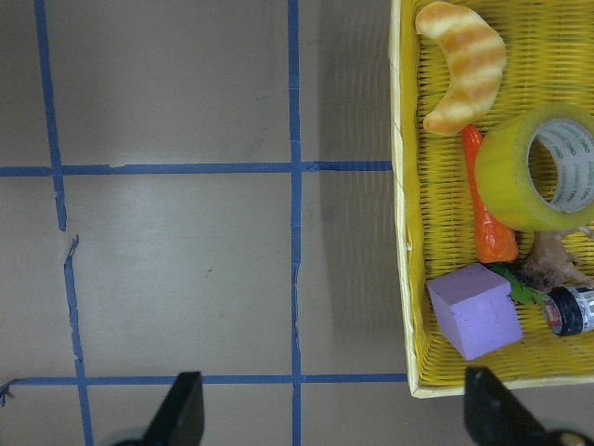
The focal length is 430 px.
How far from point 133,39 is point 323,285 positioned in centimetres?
30.5

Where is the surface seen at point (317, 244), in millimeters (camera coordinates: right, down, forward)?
(20, 21, 446)

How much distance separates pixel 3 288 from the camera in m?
0.460

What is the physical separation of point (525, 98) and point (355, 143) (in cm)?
16.8

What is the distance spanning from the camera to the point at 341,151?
427 millimetres

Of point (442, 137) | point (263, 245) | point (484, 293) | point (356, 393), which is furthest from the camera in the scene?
point (356, 393)

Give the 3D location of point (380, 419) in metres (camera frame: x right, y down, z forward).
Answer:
(0.094, 0.220, 0.487)

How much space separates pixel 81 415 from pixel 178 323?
16.4 centimetres

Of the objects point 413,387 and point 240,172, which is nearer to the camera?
point 413,387

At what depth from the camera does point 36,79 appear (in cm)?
41.6

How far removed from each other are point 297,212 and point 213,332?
0.525 feet

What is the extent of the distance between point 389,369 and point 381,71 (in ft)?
1.026

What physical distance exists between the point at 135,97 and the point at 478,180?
33.4 centimetres

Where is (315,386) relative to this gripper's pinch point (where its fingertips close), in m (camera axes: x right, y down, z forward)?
(0.006, 0.123, 0.319)

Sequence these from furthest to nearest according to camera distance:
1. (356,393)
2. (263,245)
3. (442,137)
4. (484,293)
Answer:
(356,393)
(263,245)
(442,137)
(484,293)

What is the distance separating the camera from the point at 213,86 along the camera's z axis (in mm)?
416

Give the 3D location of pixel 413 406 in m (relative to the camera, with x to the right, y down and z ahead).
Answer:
(0.129, 0.204, 0.483)

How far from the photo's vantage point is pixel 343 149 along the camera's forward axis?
1.400 ft

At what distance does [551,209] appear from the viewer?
35.7 cm

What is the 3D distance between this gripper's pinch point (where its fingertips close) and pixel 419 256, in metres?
0.273

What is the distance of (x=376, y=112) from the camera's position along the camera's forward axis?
16.53 inches

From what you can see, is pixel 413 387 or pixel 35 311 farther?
pixel 35 311

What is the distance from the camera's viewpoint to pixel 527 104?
41.5 centimetres

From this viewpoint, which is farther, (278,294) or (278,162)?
(278,294)

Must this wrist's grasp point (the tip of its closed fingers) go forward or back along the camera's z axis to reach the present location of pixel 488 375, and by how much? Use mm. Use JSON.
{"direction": "back", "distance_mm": 24}

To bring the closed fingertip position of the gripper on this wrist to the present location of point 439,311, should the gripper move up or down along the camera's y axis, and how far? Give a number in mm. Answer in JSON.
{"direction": "down", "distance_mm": 26}

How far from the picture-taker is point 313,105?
41.8cm
